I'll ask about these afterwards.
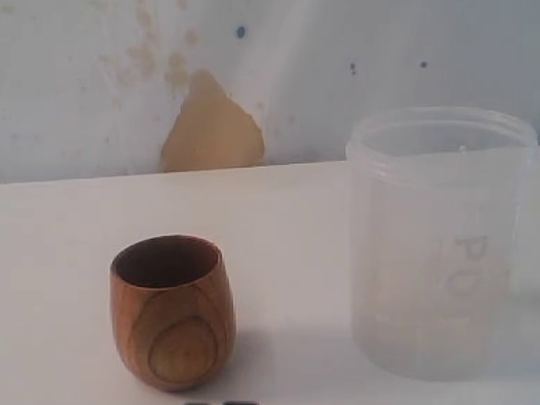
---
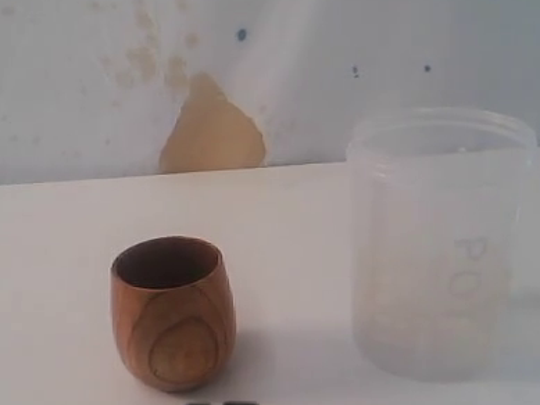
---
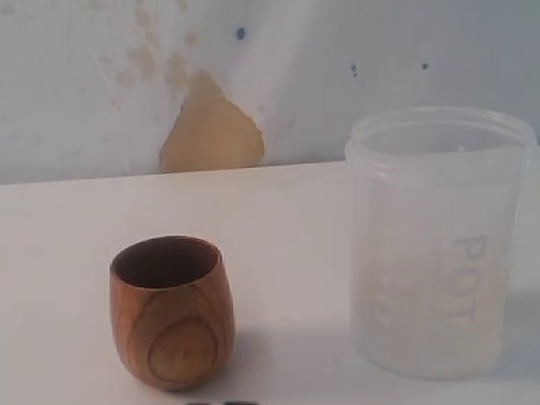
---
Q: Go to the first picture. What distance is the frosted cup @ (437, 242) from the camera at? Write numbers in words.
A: Thirty-six centimetres.
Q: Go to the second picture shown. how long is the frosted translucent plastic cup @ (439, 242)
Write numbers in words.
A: Sixteen centimetres.
